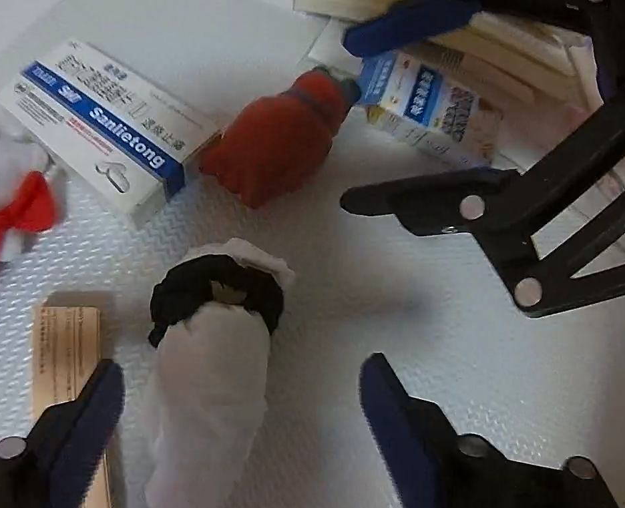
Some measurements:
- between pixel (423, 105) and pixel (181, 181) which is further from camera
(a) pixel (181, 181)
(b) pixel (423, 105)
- b
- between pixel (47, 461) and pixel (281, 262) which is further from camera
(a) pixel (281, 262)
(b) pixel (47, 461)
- a
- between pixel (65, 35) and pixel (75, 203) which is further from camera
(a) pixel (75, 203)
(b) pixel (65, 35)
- b
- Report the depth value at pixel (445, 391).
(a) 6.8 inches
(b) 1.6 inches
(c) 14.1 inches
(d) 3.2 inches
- a
